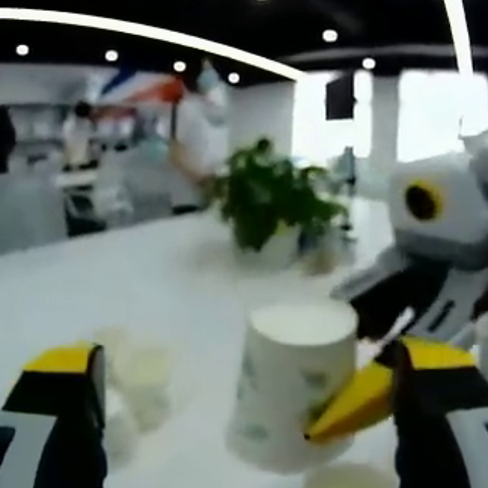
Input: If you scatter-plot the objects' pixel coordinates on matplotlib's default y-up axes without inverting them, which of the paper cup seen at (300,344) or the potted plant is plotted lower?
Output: the potted plant
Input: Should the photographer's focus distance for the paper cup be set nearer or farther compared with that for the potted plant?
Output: nearer
